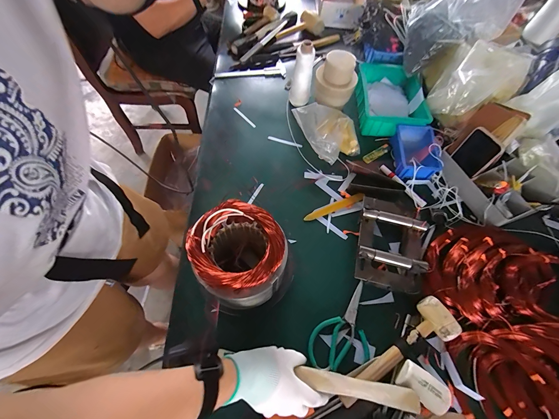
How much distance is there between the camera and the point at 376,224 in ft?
1.957

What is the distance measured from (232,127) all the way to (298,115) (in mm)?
206

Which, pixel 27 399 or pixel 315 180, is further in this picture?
pixel 315 180

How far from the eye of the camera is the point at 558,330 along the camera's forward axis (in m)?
0.474

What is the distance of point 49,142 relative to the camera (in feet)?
0.702

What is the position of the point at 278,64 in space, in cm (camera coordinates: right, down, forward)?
(-0.3, -48.3, 85.5)

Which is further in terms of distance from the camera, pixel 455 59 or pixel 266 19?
pixel 266 19

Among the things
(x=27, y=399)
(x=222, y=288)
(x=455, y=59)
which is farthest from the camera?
(x=455, y=59)

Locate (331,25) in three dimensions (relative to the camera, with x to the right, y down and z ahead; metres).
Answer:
(0.205, -0.727, 1.012)

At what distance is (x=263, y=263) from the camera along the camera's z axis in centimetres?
38.2

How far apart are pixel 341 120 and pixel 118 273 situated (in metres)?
0.603

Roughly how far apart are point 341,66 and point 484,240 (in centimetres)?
52.4

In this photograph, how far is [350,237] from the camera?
22.97 inches

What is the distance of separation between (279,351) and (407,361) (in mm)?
224

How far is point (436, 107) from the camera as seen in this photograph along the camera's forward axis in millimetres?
690

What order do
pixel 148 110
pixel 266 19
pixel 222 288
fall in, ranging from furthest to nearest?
pixel 148 110
pixel 266 19
pixel 222 288

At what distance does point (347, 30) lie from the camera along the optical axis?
0.989m

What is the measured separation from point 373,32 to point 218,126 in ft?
1.758

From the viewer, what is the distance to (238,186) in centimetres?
63.3

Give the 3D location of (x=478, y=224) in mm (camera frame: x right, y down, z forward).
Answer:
(469, 36, 604)

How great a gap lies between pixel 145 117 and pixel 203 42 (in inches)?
37.42

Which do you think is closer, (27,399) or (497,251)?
(27,399)

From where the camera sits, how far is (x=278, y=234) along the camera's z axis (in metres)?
0.392
